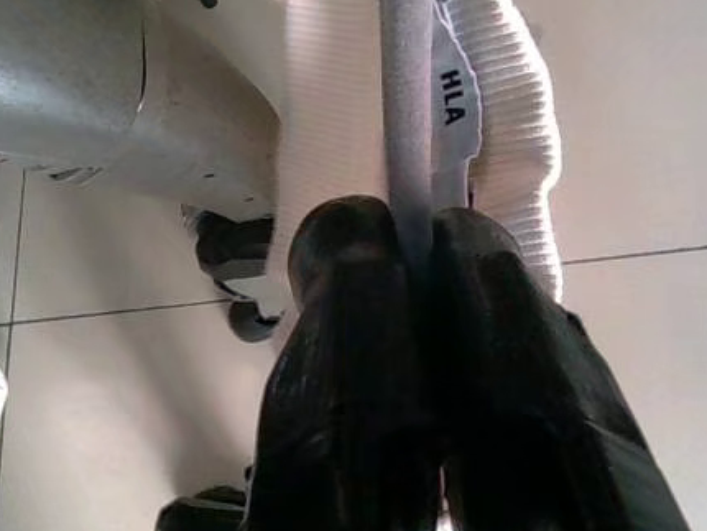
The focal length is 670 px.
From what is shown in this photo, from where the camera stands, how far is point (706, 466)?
2.261ft

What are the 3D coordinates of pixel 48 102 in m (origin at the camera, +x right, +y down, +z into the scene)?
(-0.120, -0.064, 0.264)

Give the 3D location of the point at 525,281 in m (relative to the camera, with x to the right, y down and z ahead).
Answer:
(0.020, 0.002, 0.075)

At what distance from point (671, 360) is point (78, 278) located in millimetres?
737

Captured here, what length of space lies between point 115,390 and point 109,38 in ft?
2.031

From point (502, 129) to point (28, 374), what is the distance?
0.833m

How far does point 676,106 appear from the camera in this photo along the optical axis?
0.858m

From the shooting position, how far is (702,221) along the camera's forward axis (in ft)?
2.607

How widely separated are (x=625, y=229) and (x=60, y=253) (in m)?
0.731

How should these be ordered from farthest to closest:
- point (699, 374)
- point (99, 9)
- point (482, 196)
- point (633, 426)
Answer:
point (699, 374)
point (99, 9)
point (482, 196)
point (633, 426)

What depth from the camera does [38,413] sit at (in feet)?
2.645

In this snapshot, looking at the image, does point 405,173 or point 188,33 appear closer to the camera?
point 405,173

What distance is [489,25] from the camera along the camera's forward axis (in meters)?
0.134

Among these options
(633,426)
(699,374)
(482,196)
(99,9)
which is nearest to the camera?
(633,426)

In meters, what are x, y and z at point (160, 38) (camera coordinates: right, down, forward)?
(-0.085, -0.100, 0.295)

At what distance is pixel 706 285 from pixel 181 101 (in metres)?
0.680

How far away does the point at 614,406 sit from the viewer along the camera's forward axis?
0.071 meters

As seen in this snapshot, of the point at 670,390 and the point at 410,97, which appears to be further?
the point at 670,390

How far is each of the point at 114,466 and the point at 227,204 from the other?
512 millimetres

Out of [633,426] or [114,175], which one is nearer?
[633,426]

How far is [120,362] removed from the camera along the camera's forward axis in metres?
0.819

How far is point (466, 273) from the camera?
7.6 cm

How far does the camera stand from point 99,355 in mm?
824
